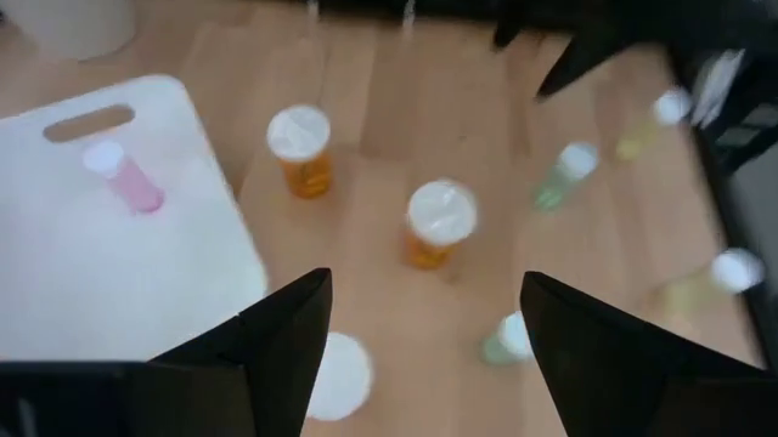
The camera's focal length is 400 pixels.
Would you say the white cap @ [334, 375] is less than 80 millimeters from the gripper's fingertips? no
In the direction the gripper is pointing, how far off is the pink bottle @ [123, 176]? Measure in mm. 170
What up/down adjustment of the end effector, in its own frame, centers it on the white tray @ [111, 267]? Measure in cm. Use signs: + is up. -7.5
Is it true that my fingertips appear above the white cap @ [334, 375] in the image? yes
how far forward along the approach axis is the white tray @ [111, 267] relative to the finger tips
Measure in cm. 16.4
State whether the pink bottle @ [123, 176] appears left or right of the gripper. left
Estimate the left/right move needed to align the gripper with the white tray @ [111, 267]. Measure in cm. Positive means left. 22.0
